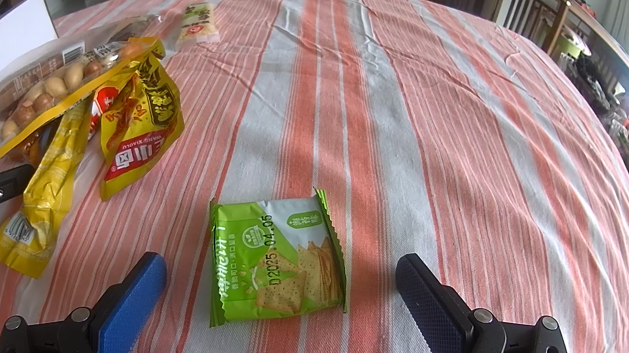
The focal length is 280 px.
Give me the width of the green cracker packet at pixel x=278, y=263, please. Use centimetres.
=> I'd say 5.1 cm.
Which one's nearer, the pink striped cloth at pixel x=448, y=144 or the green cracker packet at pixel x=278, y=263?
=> The green cracker packet, by the look of it.
